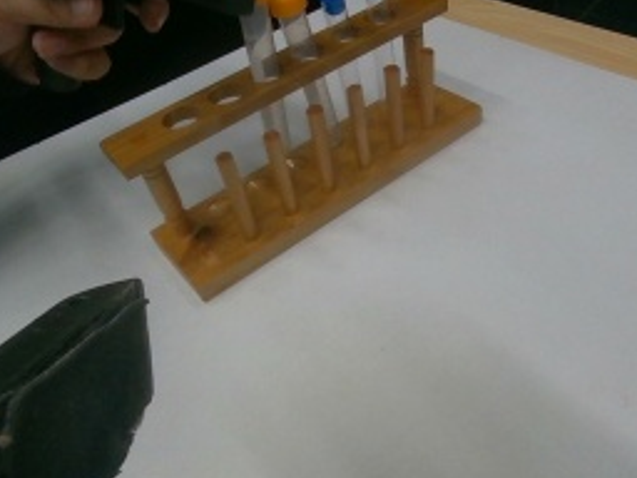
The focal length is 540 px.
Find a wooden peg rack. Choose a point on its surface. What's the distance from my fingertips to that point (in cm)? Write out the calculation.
Where the fingertips would meet: at (392, 302), depth ≈ 11.2 cm
Wooden peg rack: at (225, 235), depth ≈ 33.5 cm
Forward = object depth − fingertip depth = 33.5 − 11.2 = 22.3 cm
Right of the fingertips ≈ -8.6 cm
Down from the fingertips ≈ -2.8 cm
Distance = √(forward² + right² + down²) = √(22.3² + (-8.6)² + (-2.8)²) = 24.1 cm
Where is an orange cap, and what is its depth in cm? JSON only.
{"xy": [287, 3], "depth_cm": 29.7}
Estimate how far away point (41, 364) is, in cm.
6.4
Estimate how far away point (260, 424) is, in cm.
26.1
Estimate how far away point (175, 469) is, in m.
0.251
